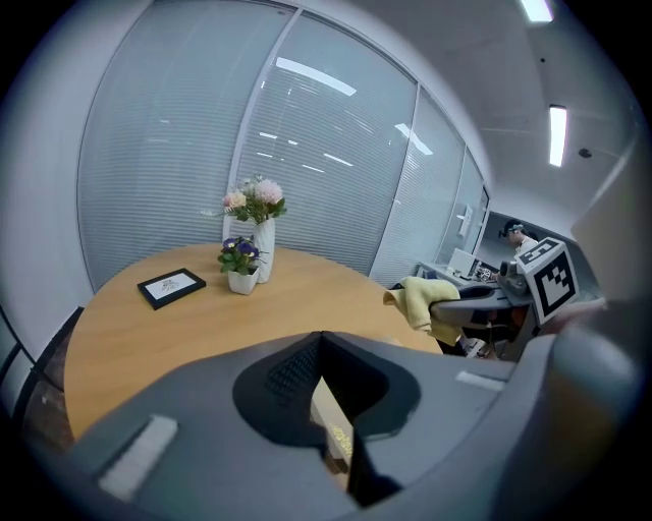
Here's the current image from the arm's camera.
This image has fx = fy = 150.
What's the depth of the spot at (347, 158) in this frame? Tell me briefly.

84.3 centimetres, roughly.

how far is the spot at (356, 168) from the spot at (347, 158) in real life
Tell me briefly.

The distance is about 8.5 centimetres.

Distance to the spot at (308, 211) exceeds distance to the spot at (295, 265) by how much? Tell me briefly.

Looks like 21.5 centimetres.

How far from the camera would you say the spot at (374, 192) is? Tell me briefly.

Looks like 100.9 centimetres.

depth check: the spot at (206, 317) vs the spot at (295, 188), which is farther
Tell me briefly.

The spot at (295, 188), by depth.

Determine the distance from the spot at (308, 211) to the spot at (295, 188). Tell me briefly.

Looks like 14.5 centimetres.

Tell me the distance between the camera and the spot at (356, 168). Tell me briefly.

The camera is 88.8 centimetres from the spot at (356, 168).

